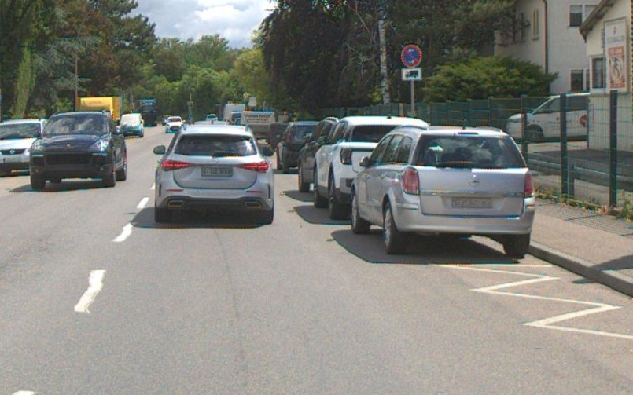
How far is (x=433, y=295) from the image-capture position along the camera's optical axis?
11.6 metres

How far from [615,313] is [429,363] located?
9.89 ft

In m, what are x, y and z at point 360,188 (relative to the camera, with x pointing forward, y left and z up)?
(18.03, -0.62, 0.12)

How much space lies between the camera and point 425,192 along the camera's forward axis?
47.7ft

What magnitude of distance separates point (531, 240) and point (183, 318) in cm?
654

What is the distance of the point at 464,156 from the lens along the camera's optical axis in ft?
50.9

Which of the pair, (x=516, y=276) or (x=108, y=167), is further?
(x=108, y=167)

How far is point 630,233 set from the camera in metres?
16.3

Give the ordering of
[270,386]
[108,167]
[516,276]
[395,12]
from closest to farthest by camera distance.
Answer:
[270,386] → [516,276] → [108,167] → [395,12]

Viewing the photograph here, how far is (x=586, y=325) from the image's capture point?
10.2 metres

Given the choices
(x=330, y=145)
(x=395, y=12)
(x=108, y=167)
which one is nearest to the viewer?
(x=330, y=145)

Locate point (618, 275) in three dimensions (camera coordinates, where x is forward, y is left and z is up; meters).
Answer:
(12.75, -2.96, -0.72)

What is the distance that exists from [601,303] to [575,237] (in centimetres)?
488

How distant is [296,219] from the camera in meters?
19.9

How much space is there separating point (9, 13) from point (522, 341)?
49.1 meters

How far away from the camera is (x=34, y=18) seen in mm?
54149

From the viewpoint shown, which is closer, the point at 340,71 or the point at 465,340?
the point at 465,340

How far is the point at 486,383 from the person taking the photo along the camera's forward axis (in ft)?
25.6

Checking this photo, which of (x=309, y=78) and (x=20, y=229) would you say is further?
(x=309, y=78)

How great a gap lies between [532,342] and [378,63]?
189 feet

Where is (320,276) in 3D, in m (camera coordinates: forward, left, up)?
(13.07, -0.04, -0.76)

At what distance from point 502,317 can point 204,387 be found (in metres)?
3.79

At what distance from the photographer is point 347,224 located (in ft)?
62.6
